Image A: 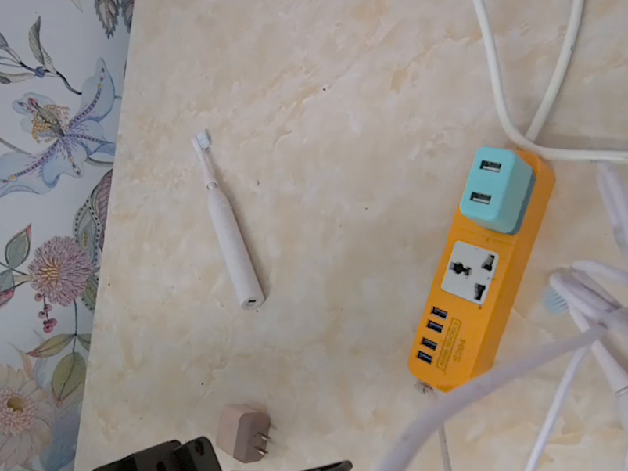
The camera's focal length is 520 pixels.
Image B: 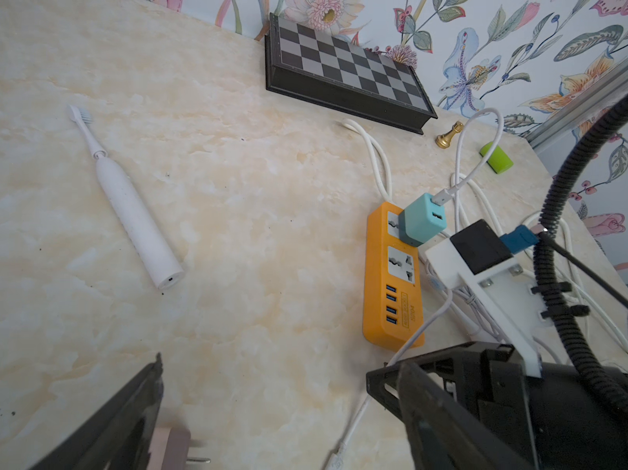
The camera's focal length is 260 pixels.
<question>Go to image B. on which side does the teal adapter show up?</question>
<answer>right</answer>
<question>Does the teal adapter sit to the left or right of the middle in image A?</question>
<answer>right</answer>
